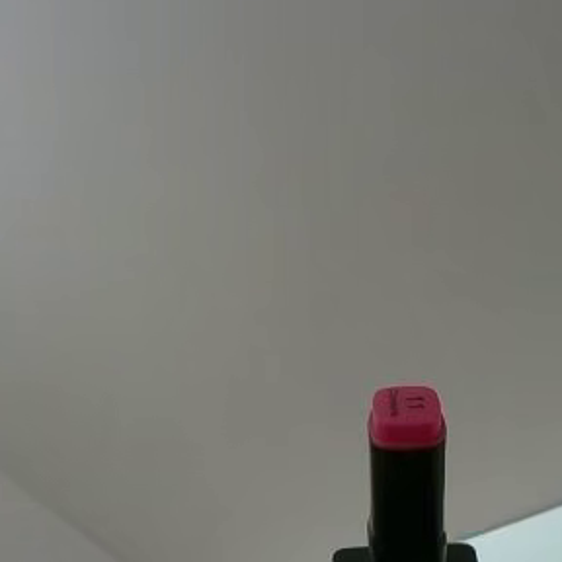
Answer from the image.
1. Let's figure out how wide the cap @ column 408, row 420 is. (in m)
0.014 meters
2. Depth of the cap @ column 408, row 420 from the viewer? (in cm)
14.3 centimeters
